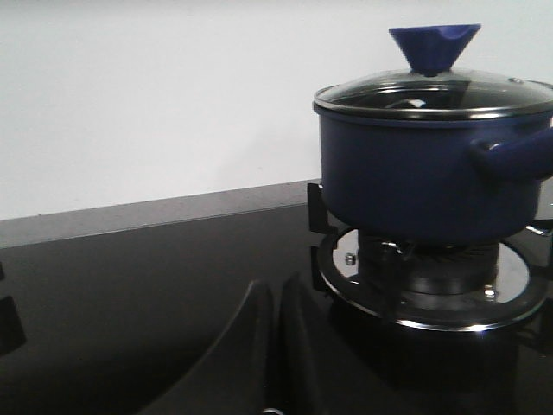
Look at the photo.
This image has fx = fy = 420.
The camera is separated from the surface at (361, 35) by fifty-six centimetres.
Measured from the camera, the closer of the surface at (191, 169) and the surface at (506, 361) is the surface at (506, 361).
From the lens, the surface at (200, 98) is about fifty-four centimetres away.
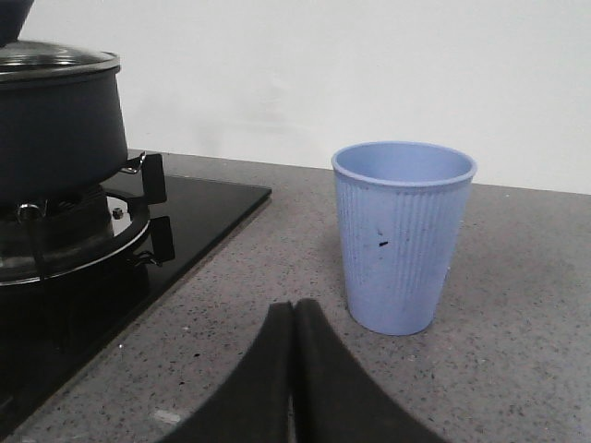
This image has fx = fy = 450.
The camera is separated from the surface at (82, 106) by thirty-three centimetres.
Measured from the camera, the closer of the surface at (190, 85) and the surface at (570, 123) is the surface at (570, 123).
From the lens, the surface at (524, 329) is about twenty-nine centimetres away.
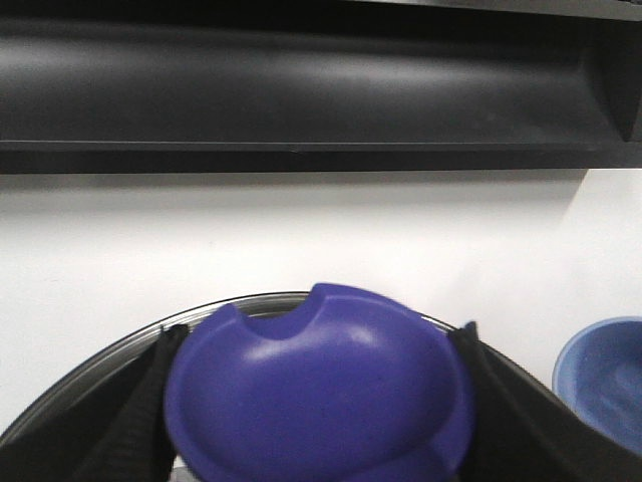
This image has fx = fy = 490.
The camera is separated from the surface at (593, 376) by twenty-nine centimetres.
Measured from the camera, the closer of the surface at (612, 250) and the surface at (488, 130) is the surface at (488, 130).
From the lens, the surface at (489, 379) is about eight centimetres away.
